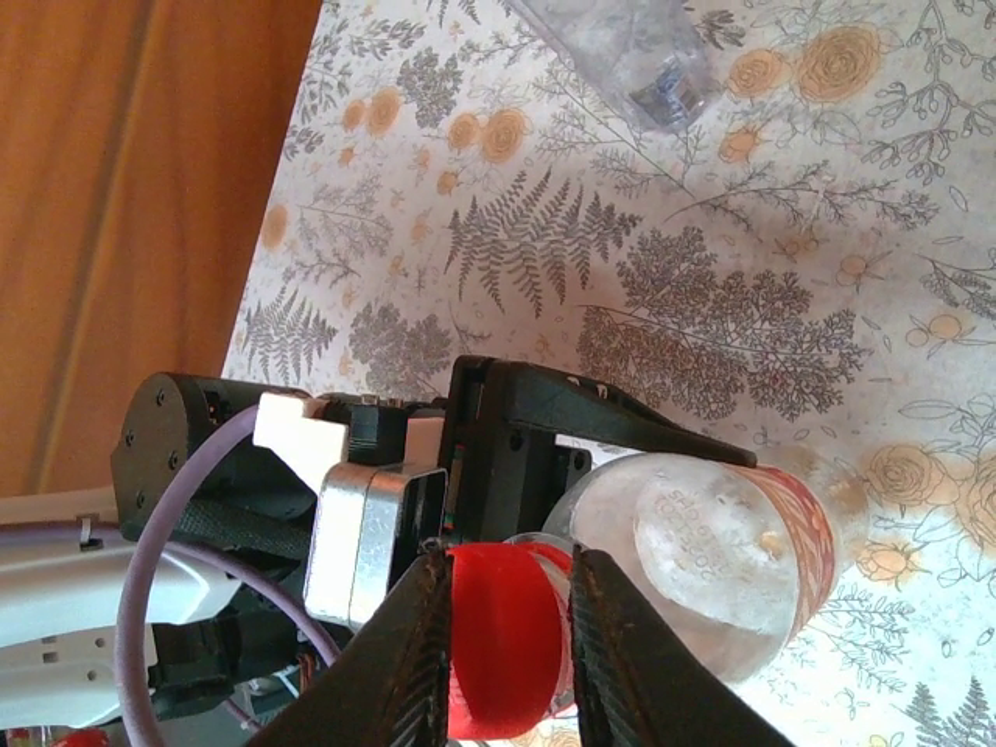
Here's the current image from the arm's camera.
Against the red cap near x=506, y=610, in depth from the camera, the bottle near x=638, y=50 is farther.
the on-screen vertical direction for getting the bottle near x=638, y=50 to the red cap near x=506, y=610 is down
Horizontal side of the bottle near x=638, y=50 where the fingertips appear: left
